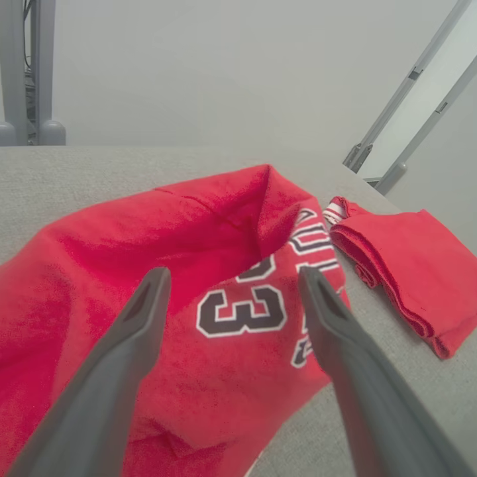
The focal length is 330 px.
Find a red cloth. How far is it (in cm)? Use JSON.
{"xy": [409, 256], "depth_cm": 33.0}
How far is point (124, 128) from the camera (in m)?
0.651
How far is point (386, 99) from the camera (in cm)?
100.6
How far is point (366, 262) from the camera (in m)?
0.315
